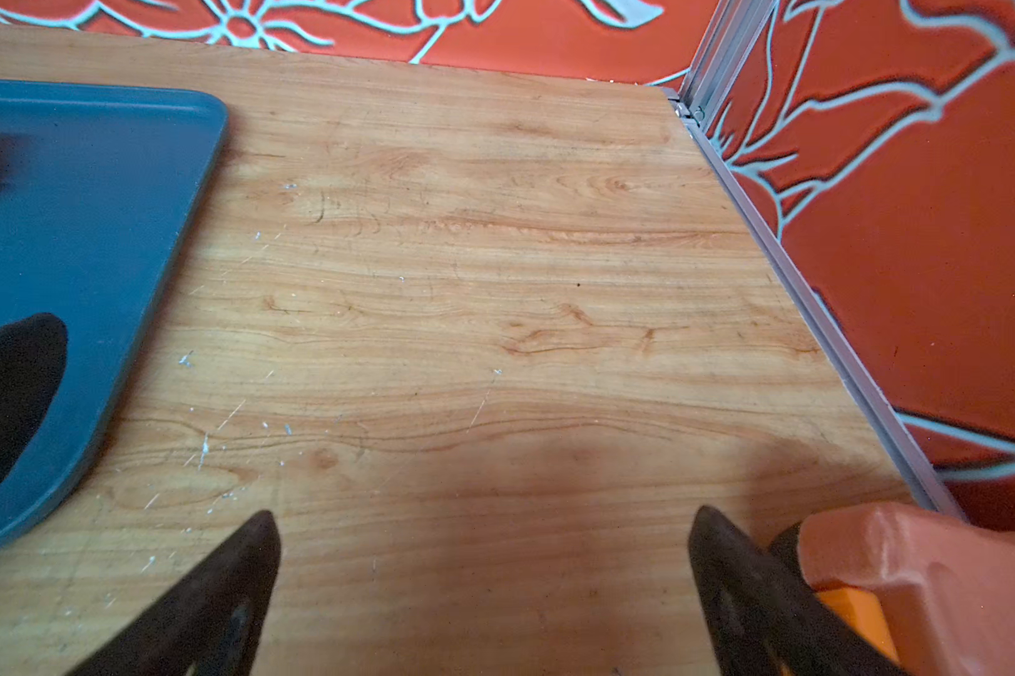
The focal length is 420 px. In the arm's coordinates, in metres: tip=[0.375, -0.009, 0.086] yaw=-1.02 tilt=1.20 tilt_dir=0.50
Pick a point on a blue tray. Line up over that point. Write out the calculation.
Blue tray: pixel (63, 242)
Where the gripper would land: (462, 591)
Gap right in the image ≈ -0.211 m
Gap up in the image ≈ 0.132 m
Image right, in the arm's axes = (cos(yaw), sin(yaw)) = (cos(-1.02), sin(-1.02)) = (0.523, -0.852)
Image up, in the arm's axes = (-sin(yaw), cos(yaw)) = (0.852, 0.523)
Move = gap right · image right + gap up · image up = -0.211 · (0.523, -0.852) + 0.132 · (0.852, 0.523) = (0.002, 0.249) m
New position = tip + move = (0.375, -0.009) + (0.002, 0.249) = (0.377, 0.240) m
Length of the move = √(0.002² + 0.249²) = 0.249 m
Already lined up (within 0.02 m)? 0.249 ≥ 0.02, so no
